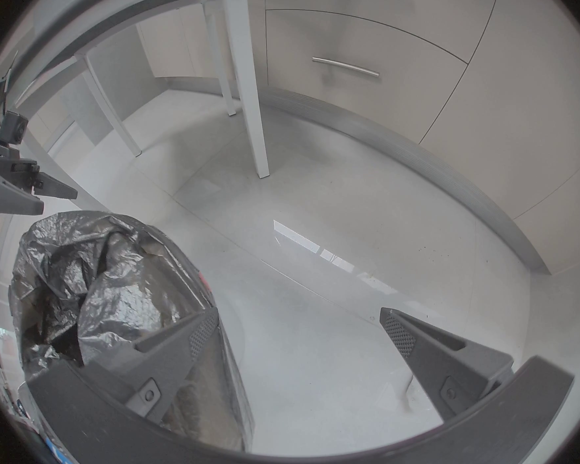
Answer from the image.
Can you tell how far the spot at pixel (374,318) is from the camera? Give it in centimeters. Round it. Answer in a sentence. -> From the viewpoint of this photo, the spot at pixel (374,318) is 28 cm away.
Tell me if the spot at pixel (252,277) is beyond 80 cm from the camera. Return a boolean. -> false
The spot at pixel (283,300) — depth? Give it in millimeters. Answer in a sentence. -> The spot at pixel (283,300) sits 298 mm from the camera.
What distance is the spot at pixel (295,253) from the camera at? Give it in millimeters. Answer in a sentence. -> The z-distance from the camera to the spot at pixel (295,253) is 331 mm.
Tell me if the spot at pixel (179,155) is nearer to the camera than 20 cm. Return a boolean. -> false
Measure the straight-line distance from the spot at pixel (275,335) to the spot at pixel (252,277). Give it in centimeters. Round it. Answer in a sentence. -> Measured point to point, the spot at pixel (275,335) and the spot at pixel (252,277) are 11 cm apart.
